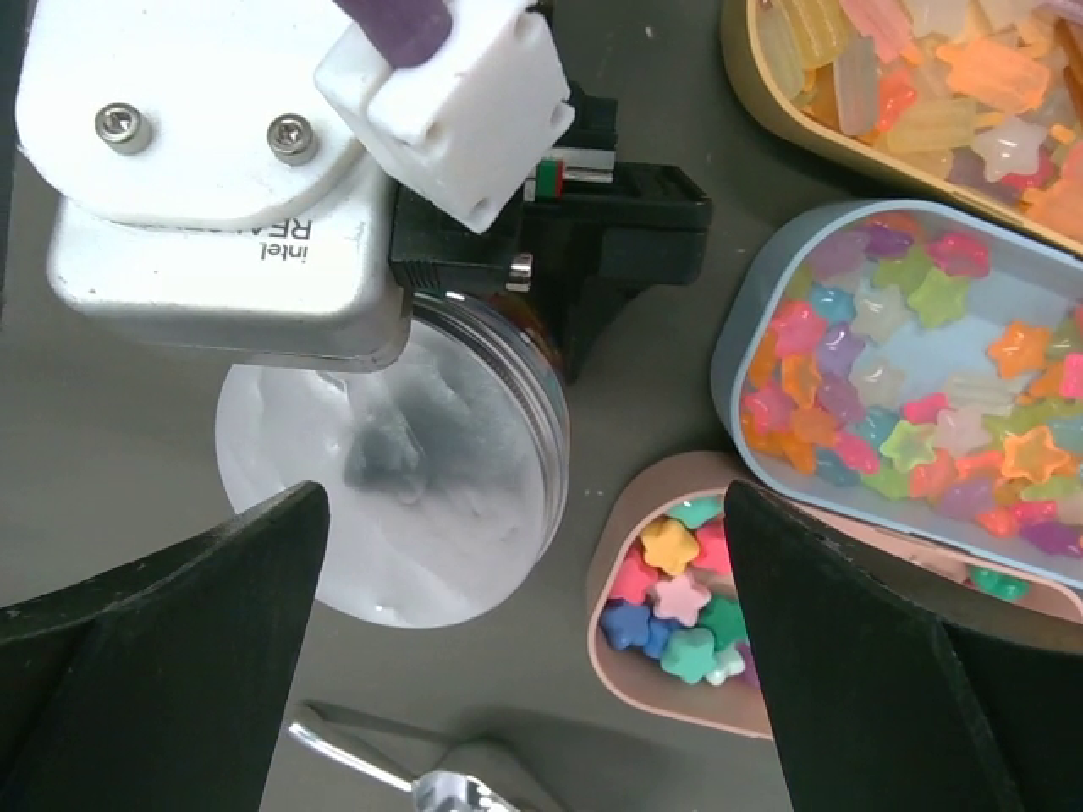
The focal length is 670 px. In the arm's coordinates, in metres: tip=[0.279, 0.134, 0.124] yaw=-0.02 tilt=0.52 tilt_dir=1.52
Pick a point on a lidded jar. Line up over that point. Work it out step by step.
Lidded jar: pixel (406, 491)
Where the gripper would land: (524, 501)
Offset right in the image ≈ -0.027 m
Offset up in the image ≈ 0.002 m
Image right, in the arm's axes = (cos(yaw), sin(yaw)) = (cos(-0.02), sin(-0.02)) = (1.000, -0.020)
Image up, in the arm's axes = (-sin(yaw), cos(yaw)) = (0.020, 1.000)
Move = offset right × image right + offset up × image up = -0.027 × (1.000, -0.020) + 0.002 × (0.020, 1.000) = (-0.027, 0.003) m
New position = tip + move = (0.279, 0.134) + (-0.027, 0.003) = (0.252, 0.137) m
Distance to move = √((-0.027)² + 0.003²) = 0.027 m
Lined up to begin with (within 0.02 m)? 0.027 ≥ 0.02, so no
